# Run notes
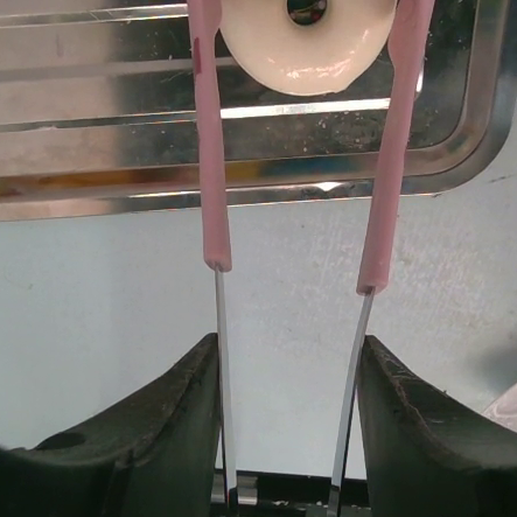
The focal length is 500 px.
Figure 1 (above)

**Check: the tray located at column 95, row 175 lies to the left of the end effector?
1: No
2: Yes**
2

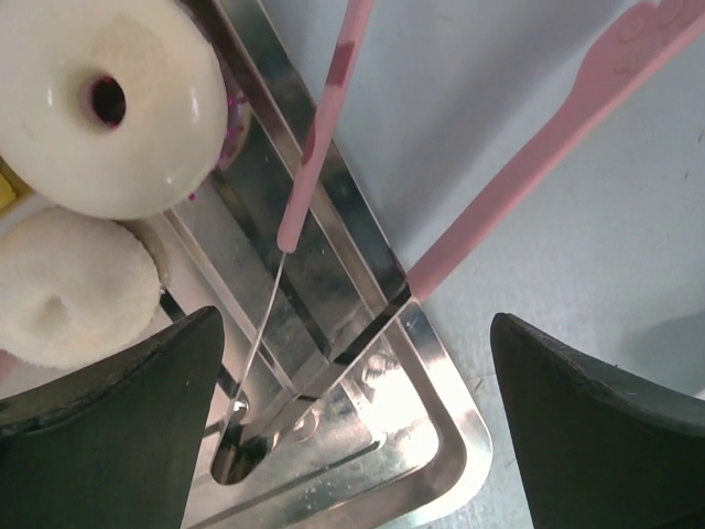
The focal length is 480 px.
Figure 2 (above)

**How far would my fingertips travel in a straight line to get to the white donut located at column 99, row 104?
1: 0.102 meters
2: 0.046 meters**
1

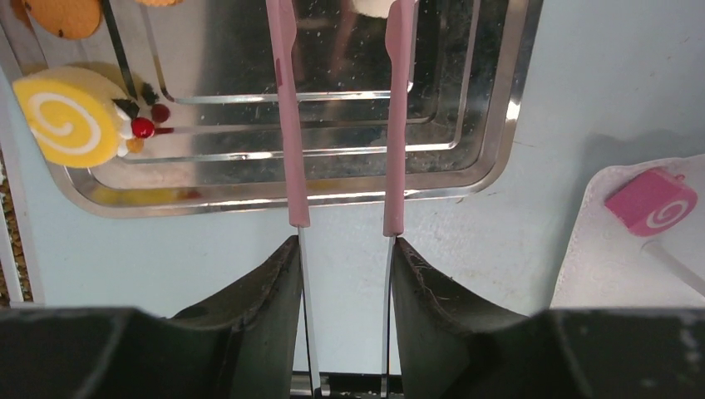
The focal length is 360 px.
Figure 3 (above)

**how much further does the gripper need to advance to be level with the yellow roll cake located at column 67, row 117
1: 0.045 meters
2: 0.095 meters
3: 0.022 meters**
2

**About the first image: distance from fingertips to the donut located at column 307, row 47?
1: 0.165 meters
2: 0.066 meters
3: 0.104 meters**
3

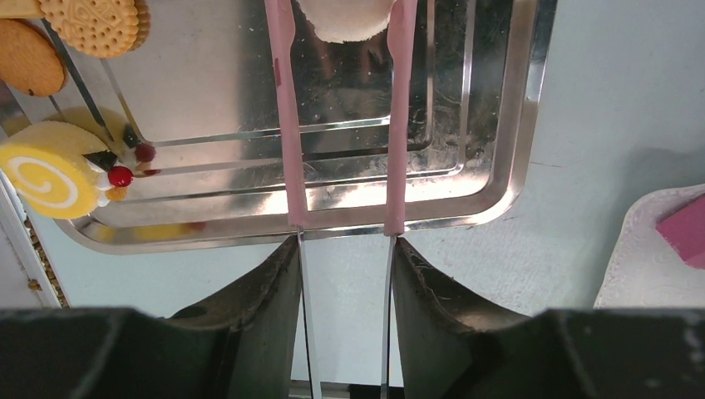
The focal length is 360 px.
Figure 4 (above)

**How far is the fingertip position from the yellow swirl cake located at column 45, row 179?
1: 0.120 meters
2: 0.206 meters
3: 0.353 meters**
2

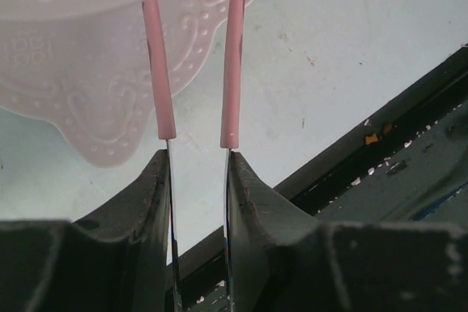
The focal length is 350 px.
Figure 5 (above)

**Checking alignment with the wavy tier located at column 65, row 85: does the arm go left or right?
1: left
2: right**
1

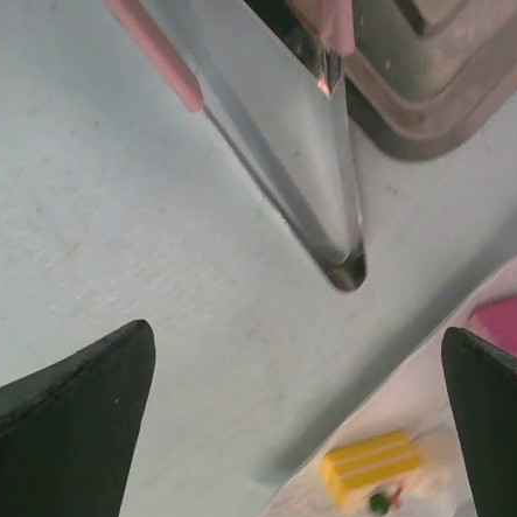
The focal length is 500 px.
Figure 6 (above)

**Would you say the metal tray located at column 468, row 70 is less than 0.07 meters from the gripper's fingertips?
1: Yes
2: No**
2

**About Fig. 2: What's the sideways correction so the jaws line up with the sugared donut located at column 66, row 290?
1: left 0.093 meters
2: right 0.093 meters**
1

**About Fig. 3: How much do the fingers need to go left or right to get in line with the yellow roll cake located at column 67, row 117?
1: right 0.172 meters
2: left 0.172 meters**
2

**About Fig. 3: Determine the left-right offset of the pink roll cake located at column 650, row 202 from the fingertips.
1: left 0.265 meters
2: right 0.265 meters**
2

